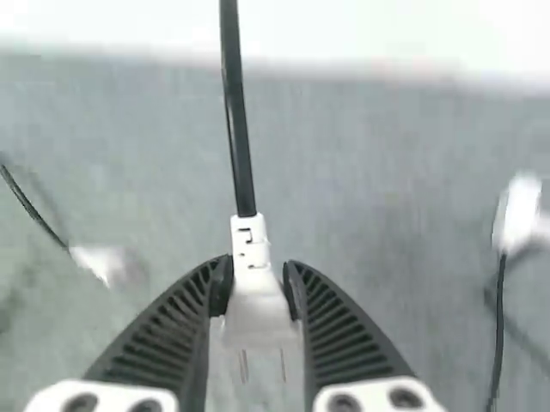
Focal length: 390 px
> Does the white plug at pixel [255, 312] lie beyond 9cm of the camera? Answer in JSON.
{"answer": true}
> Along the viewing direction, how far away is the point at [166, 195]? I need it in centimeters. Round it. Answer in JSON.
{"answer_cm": 33}
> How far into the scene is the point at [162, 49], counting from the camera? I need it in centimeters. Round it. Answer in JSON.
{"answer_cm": 39}
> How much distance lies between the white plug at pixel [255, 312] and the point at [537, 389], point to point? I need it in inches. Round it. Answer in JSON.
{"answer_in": 10}
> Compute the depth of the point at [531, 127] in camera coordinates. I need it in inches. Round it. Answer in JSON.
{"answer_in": 15}
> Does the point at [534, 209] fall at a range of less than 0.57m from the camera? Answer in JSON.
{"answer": true}
